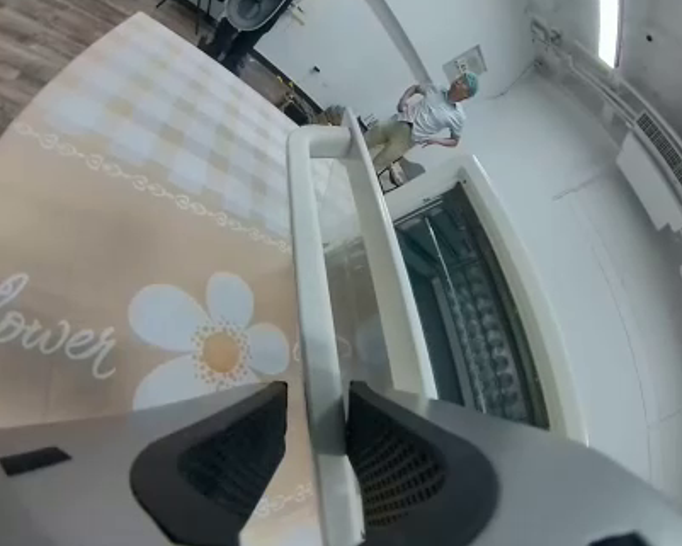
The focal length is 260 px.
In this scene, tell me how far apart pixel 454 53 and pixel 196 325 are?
3.755 meters

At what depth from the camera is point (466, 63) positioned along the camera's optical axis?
2503 millimetres

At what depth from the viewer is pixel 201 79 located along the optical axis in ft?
1.091

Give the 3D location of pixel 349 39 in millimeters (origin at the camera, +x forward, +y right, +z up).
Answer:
(2204, 139, 2527)

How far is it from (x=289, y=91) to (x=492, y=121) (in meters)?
2.669

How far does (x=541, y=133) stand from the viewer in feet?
8.302

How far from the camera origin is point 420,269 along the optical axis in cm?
43.0

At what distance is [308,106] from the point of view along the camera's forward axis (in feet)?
9.117

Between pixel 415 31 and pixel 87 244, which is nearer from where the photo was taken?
pixel 87 244

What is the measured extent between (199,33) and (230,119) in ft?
8.033

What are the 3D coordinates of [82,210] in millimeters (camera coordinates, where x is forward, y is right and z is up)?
(155, -219, 52)

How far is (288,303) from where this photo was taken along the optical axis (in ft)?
1.098

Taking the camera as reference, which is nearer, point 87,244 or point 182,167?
point 87,244

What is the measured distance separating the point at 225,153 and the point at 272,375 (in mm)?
308

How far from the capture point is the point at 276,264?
1.125 feet

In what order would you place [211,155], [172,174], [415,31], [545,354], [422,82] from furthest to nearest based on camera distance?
[422,82] → [415,31] → [211,155] → [172,174] → [545,354]

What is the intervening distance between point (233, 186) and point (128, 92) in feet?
0.616

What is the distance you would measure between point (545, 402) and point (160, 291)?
34.9 cm

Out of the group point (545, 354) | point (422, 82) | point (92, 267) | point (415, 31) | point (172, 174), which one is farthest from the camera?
point (422, 82)

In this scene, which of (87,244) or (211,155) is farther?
(211,155)

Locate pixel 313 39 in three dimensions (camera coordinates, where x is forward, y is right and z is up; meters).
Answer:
(2.140, -0.246, 2.480)

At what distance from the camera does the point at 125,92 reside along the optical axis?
0.209 meters

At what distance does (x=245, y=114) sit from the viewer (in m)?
0.404
